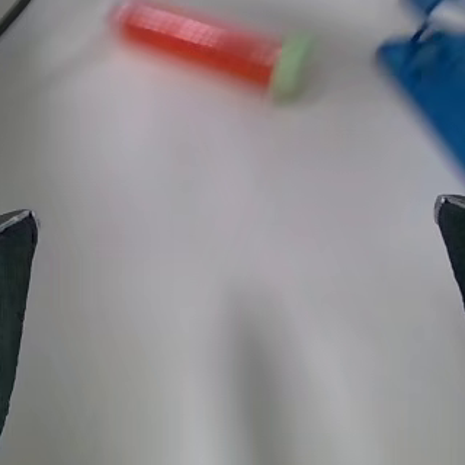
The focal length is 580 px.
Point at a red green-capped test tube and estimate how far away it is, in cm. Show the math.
Location: (268, 61)
Edge pixels: (119, 29), (301, 69)
Size in the image = sqrt((301 - 119)**2 + (69 - 29)**2) = 186 px
Actual size ~ 9.6 cm
Depth = focal length * actual size / size in the image = 580 * 9.6 / 186 = 29.9 cm
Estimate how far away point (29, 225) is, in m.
0.10
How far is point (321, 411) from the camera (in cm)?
18.8
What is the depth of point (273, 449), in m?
0.18
